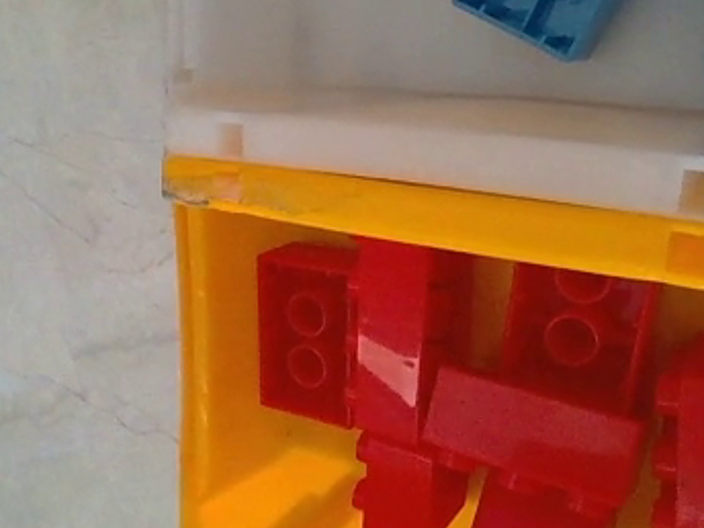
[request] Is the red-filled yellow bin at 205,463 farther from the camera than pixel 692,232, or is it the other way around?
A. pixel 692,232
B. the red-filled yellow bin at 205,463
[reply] B
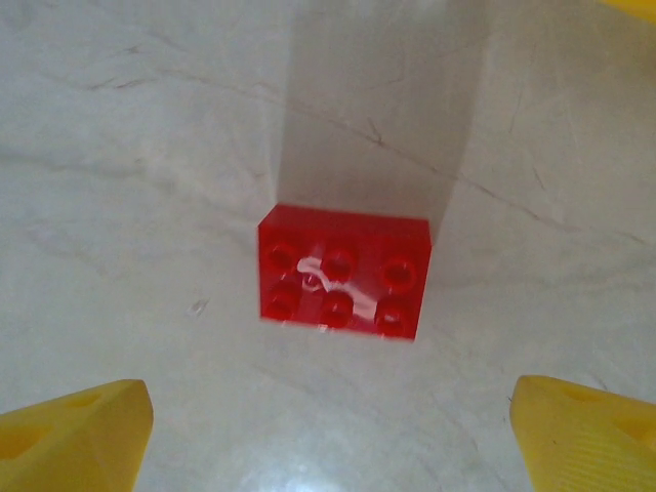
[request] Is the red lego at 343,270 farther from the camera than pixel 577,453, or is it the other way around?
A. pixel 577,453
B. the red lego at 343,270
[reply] B
